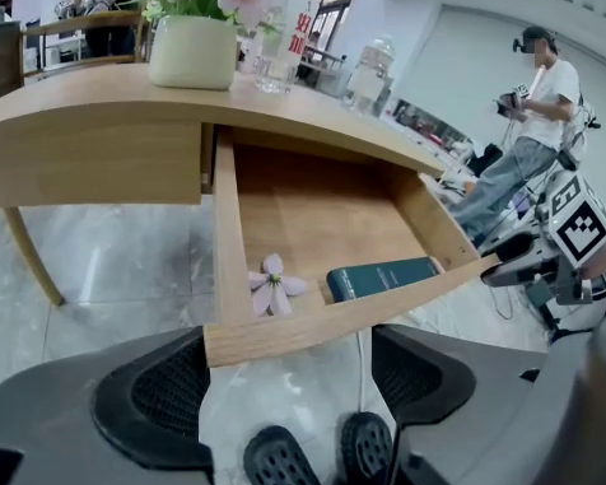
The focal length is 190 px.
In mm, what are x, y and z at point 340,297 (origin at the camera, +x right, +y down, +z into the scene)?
(34, 50, 172)

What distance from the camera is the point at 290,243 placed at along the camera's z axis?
0.209 meters

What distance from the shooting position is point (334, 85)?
3259 millimetres

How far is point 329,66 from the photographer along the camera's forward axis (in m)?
3.190

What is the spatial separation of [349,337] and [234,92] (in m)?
0.595

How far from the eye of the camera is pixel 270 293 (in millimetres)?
157

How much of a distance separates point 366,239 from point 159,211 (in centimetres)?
63.9

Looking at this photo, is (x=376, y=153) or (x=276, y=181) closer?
(x=376, y=153)

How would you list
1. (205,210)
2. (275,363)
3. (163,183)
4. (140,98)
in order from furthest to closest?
(205,210) → (275,363) → (163,183) → (140,98)

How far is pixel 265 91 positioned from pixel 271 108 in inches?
5.17

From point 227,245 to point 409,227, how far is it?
323 mm

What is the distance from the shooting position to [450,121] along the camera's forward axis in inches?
78.90

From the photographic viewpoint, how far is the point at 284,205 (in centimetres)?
23.9

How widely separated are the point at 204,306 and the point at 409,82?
3.677 meters

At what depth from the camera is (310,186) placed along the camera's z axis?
0.281 m

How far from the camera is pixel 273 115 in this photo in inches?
5.78

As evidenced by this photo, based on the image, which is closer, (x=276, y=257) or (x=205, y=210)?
(x=276, y=257)

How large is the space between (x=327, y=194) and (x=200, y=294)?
40.2 centimetres

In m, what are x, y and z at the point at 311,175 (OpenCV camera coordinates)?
(0.014, -0.109, 0.300)

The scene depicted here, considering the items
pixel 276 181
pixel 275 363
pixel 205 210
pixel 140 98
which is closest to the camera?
pixel 140 98

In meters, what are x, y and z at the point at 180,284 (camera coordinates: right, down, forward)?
(-0.320, 0.114, 0.445)

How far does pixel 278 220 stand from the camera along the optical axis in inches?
8.69
